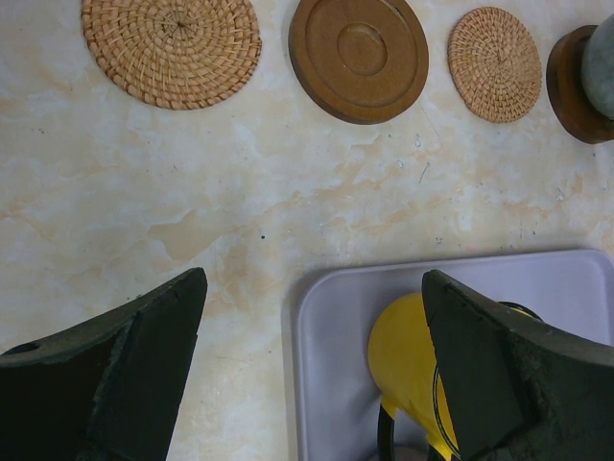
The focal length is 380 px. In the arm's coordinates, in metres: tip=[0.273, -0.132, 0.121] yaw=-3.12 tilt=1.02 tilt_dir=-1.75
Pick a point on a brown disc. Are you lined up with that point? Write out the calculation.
Brown disc: at (359, 52)
Going straight down, the gripper lands at: (267, 278)
Error right in the picture ≈ 0.064 m
Error up in the picture ≈ 0.165 m
Picture right, in the arm's axes = (cos(yaw), sin(yaw)) = (cos(-3.12), sin(-3.12)) = (-1.000, -0.022)
Picture up, in the arm's axes = (-sin(yaw), cos(yaw)) = (0.022, -1.000)
Move = error right * picture right + error up * picture up = 0.064 * (-1.000, -0.022) + 0.165 * (0.022, -1.000) = (-0.060, -0.166) m
Target = tip + move = (0.273, -0.132) + (-0.060, -0.166) = (0.213, -0.298) m
Distance to move = sqrt((-0.060)^2 + (-0.166)^2) = 0.177 m
Lined up (within 0.02 m)? 0.177 >= 0.02, so no
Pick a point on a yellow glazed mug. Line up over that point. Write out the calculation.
Yellow glazed mug: at (401, 351)
Going straight down, the gripper lands at: (267, 278)
Error right in the picture ≈ 0.074 m
Error up in the picture ≈ -0.044 m
Picture right, in the arm's axes = (cos(yaw), sin(yaw)) = (cos(-3.12), sin(-3.12)) = (-1.000, -0.022)
Picture up, in the arm's axes = (-sin(yaw), cos(yaw)) = (0.022, -1.000)
Move = error right * picture right + error up * picture up = 0.074 * (-1.000, -0.022) + (-0.044) * (0.022, -1.000) = (-0.075, 0.042) m
Target = tip + move = (0.273, -0.132) + (-0.075, 0.042) = (0.198, -0.090) m
Distance to move = sqrt((-0.075)^2 + 0.042^2) = 0.086 m
Lined up before the move (within 0.02 m)? 0.086 >= 0.02, so no
